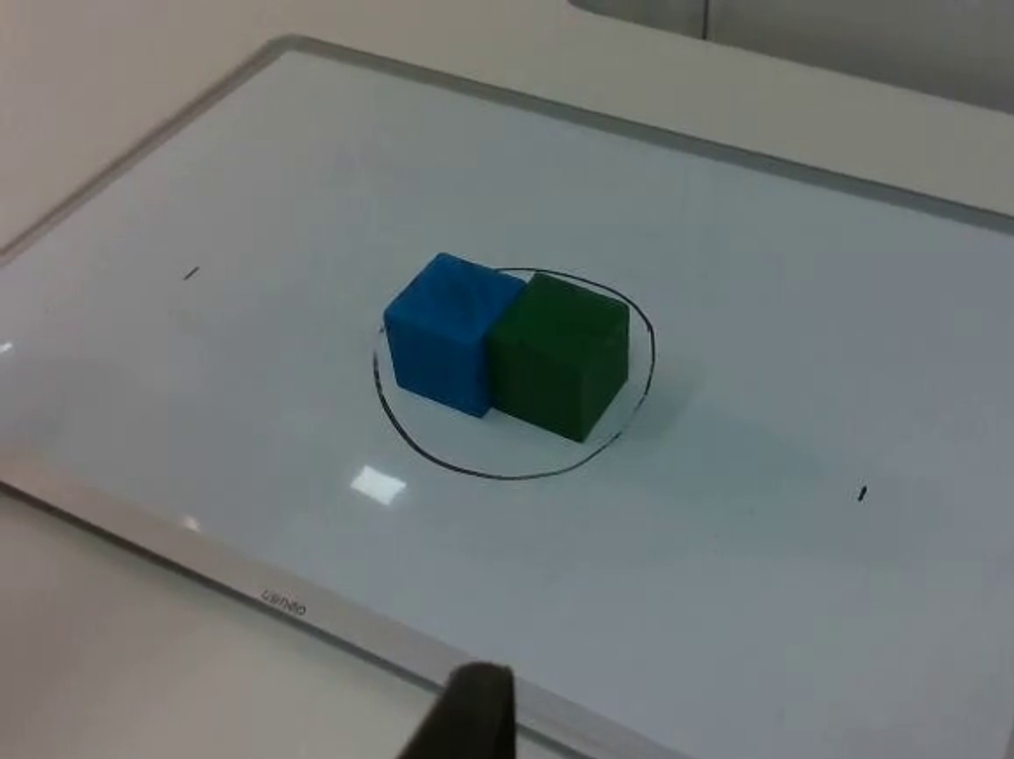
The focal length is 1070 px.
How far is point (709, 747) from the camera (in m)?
0.402
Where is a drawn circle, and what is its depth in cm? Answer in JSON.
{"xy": [399, 425], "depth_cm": 51.5}
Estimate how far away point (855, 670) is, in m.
0.421
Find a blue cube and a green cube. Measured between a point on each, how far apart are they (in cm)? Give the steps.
Blue cube: pixel (442, 316), depth ≈ 48.8 cm
Green cube: pixel (558, 340), depth ≈ 47.4 cm
Offset in the image plane ≈ 5.4 cm
Depth offset = 48.8 − 47.4 = 1.4 cm
Distance = √(offset in the image plane² + depth offset²) = √(5.4² + 1.4²) = 5.6 cm
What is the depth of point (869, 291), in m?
0.566
